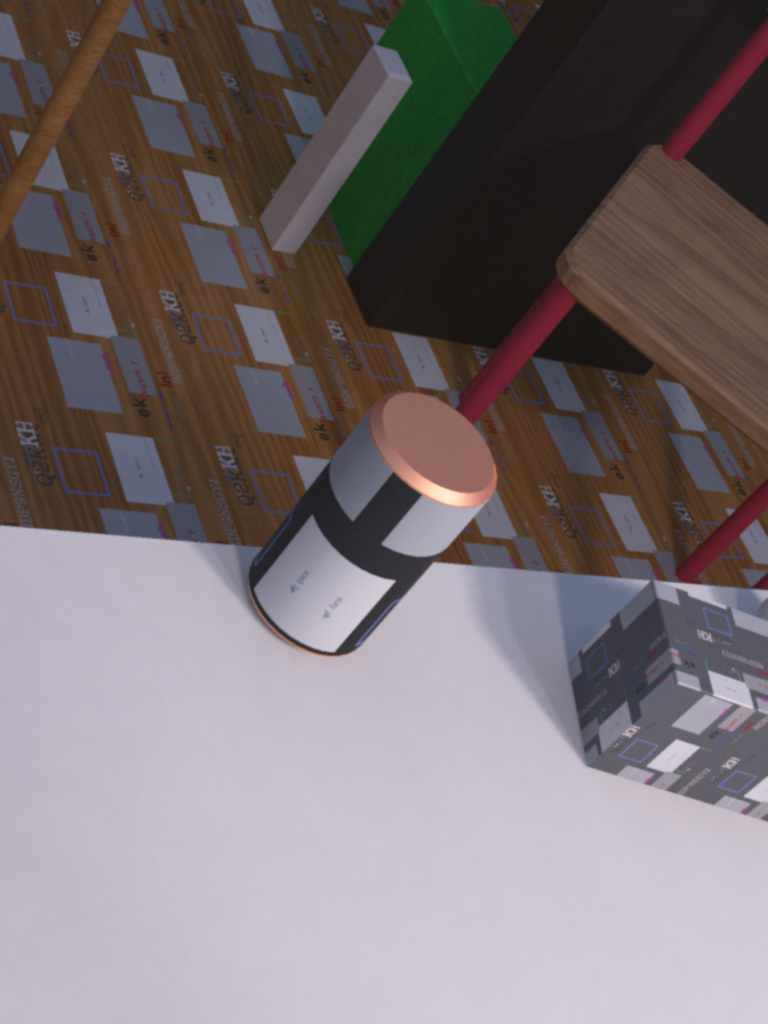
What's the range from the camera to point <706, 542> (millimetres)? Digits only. 2425
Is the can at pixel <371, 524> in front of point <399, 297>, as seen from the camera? yes
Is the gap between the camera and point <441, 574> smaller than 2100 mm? yes
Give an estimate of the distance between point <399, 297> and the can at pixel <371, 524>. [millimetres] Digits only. 1660
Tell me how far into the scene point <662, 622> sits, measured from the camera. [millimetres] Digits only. 883
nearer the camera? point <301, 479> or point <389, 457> point <389, 457>
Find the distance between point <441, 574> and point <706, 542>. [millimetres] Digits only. 1540
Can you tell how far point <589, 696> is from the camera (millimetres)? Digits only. 919
